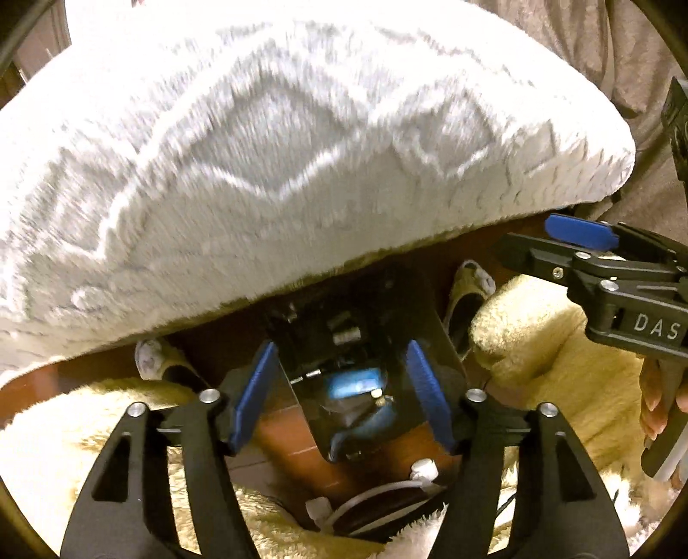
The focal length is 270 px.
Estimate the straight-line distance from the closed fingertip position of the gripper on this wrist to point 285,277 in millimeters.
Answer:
70

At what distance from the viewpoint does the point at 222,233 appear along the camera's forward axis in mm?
120

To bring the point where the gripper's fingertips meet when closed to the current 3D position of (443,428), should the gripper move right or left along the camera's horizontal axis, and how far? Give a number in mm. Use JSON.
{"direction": "right", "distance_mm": 30}

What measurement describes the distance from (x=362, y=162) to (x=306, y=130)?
0.032 m

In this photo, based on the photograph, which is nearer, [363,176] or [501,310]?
[363,176]

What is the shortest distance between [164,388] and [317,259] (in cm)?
26.1

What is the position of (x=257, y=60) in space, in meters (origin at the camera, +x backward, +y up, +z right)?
(-0.070, 0.080, -0.032)

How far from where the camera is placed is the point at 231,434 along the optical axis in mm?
60

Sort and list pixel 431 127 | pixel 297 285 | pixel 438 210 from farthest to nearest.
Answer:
pixel 297 285 > pixel 438 210 > pixel 431 127

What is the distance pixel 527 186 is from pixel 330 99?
8.07 inches

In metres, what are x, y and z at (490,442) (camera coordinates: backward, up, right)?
(-0.052, -0.044, 0.038)

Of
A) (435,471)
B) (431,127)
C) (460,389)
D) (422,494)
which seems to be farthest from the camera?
(435,471)

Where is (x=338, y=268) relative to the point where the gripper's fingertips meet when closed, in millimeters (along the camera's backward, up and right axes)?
(-69, 42, -5)

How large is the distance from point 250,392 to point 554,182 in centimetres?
32.9

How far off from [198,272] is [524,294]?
386 mm

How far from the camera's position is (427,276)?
0.584 metres

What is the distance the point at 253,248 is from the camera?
0.139 meters

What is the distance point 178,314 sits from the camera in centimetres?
15.5

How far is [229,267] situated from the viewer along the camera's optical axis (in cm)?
14.3

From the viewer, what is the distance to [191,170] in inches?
3.41

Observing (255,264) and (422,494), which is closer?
(255,264)

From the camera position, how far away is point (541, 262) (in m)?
0.098

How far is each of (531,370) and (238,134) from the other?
0.405m

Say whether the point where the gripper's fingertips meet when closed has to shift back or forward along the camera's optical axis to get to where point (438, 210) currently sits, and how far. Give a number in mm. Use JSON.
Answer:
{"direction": "forward", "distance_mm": 48}

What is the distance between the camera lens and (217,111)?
75 millimetres

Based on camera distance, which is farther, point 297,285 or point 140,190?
point 297,285

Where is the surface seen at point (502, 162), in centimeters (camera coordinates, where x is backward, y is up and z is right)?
(-14.9, 8.0, 11.0)
